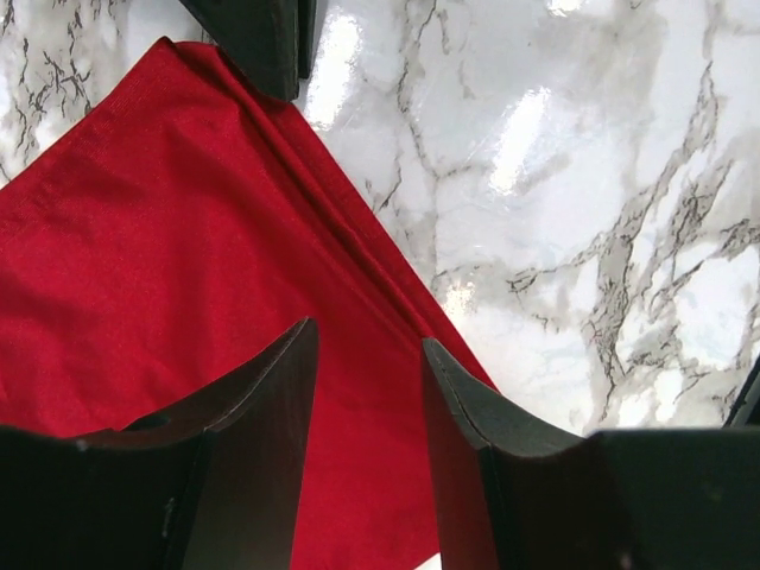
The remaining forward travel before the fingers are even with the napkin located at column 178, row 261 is 0.048 m.
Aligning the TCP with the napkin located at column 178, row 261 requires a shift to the left.
